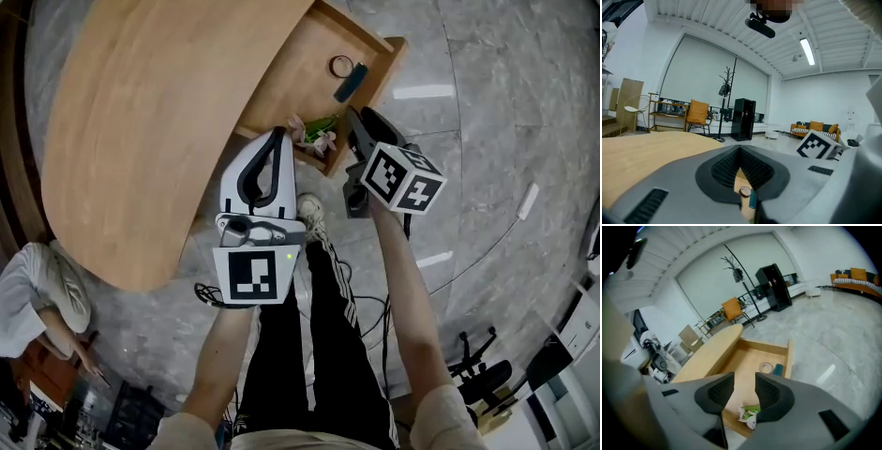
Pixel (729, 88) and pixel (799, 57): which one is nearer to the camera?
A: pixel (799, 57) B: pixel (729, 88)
B
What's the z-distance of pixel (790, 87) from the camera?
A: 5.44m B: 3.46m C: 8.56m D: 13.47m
B
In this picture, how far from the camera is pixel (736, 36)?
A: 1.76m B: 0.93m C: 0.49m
A
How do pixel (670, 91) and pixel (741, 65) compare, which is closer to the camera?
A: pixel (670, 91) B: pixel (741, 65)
A
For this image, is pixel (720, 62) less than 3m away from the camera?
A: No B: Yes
B
